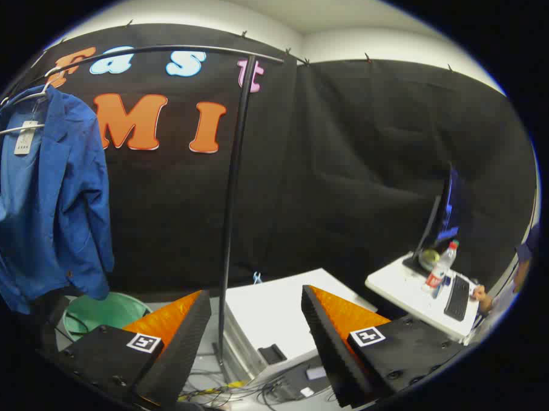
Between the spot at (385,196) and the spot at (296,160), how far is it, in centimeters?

It's about 65.4 centimeters.

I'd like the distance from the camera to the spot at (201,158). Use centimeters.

Depth: 93.8 centimeters.

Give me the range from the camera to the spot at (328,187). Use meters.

1.248 meters, roughly.

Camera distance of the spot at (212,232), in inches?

About 43.4 inches from the camera.

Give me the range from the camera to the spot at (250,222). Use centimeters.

It's roughly 121.8 centimeters from the lens.

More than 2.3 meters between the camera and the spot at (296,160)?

no

